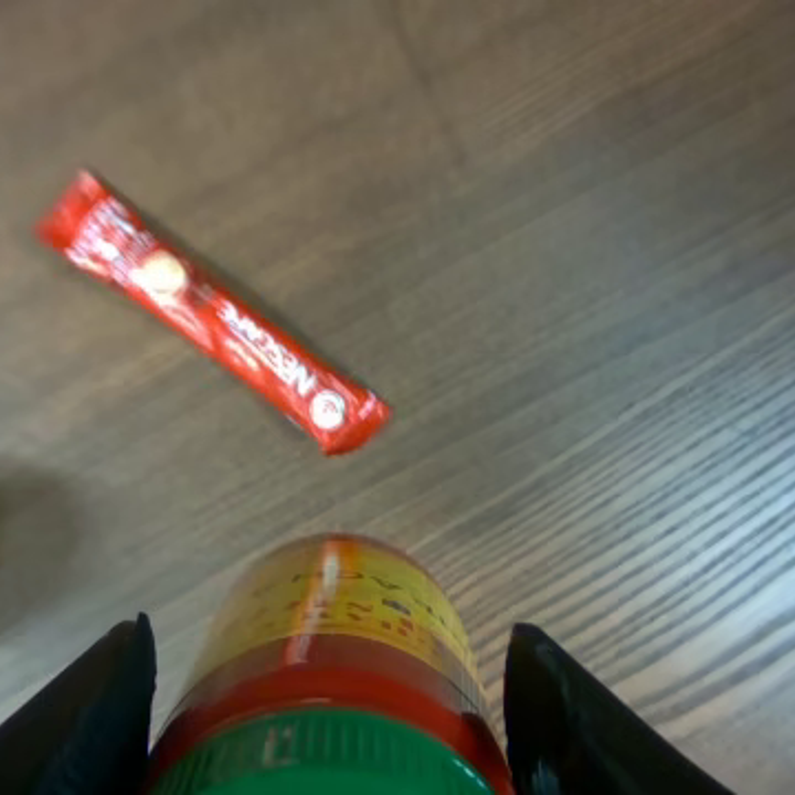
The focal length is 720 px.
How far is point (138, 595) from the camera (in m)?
0.295
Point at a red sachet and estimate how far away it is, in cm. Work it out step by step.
Position in the image: (93, 228)
Opposite edges: (60, 202), (366, 439)
Size in the image = sqrt((366 - 60)**2 + (439 - 202)**2) = 387 px
True size ~ 15.2 cm
Depth = focal length * true size / size in the image = 720 * 15.2 / 387 = 28.3 cm
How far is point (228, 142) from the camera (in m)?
0.292
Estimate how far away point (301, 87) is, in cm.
29.5
